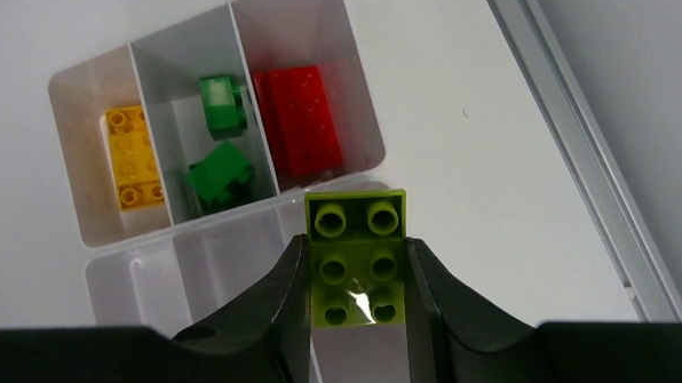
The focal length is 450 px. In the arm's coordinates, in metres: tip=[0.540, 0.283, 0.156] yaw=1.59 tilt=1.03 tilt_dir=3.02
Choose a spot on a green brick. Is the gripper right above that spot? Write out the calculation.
Green brick: pixel (356, 229)
Going straight down, the gripper lands at: (360, 248)
Error right in the picture ~ -0.004 m
Error up in the picture ~ 0.006 m
Picture right, in the arm's axes = (cos(yaw), sin(yaw)) = (cos(1.59), sin(1.59)) = (-0.019, 1.000)
Picture up, in the arm's axes = (-sin(yaw), cos(yaw)) = (-1.000, -0.019)
Move = error right * picture right + error up * picture up = -0.004 * (-0.019, 1.000) + 0.006 * (-1.000, -0.019) = (-0.006, -0.004) m
New position = tip + move = (0.540, 0.283) + (-0.006, -0.004) = (0.534, 0.279) m
Distance to move = sqrt((-0.006)**2 + (-0.004)**2) = 0.007 m
Lined up (within 0.02 m)? 0.007 < 0.02, so yes
